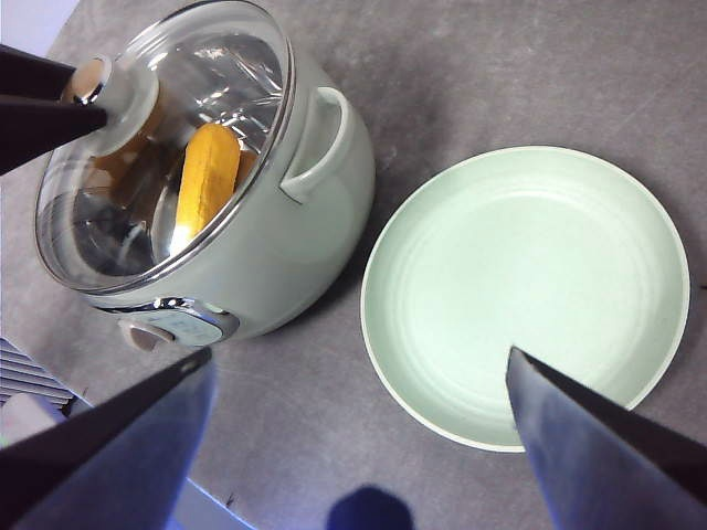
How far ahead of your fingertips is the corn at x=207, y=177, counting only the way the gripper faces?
28.4 cm
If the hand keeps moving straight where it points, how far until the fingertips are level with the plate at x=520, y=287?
18.8 cm
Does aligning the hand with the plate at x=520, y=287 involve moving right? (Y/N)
Y
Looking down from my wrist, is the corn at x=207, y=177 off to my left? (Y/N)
Y
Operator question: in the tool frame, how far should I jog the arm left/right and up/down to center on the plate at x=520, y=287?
10.6 cm to the right, 6.3 cm down
